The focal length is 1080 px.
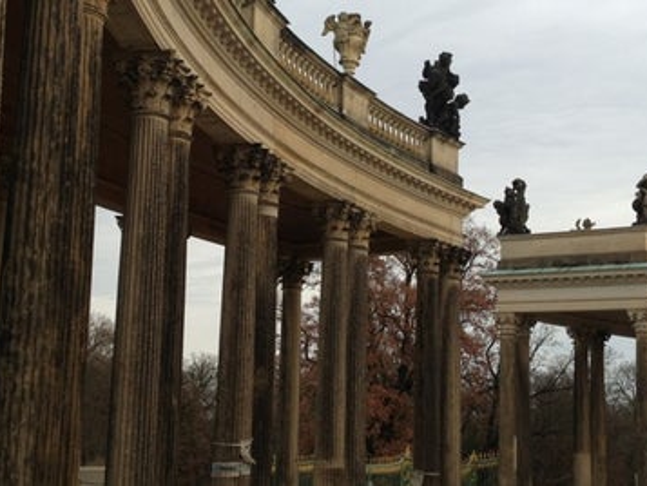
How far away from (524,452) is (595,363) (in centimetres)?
665

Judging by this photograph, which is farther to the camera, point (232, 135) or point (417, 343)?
point (417, 343)

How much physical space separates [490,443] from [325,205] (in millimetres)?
40075

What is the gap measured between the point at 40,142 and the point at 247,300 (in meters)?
12.2

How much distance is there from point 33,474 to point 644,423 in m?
37.0

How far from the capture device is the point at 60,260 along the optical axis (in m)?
13.5

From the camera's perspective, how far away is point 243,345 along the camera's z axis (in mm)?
24764

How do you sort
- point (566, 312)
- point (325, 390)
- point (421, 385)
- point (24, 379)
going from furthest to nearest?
point (566, 312) → point (421, 385) → point (325, 390) → point (24, 379)

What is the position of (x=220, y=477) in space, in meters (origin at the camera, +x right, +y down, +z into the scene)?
(-2.34, 5.31, 24.33)

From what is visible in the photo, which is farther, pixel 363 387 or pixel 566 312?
pixel 566 312

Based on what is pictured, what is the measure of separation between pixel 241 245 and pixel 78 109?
1133 centimetres

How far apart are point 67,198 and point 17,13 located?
850cm

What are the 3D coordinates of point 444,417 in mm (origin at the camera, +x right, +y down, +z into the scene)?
(4091, 5913, 36753)

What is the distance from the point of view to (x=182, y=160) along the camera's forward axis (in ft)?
71.5

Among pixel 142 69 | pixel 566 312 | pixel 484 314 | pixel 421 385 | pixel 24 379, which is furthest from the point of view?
pixel 484 314

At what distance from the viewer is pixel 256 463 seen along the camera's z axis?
28.6m

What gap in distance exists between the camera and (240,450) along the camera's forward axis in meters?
24.4

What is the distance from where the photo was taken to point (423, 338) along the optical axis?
122ft

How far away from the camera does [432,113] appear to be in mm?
39782

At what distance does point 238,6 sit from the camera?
26970 millimetres

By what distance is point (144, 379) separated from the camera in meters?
19.0

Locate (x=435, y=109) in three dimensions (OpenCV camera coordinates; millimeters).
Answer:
(4096, -4874, 39758)

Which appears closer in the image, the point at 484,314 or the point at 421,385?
the point at 421,385
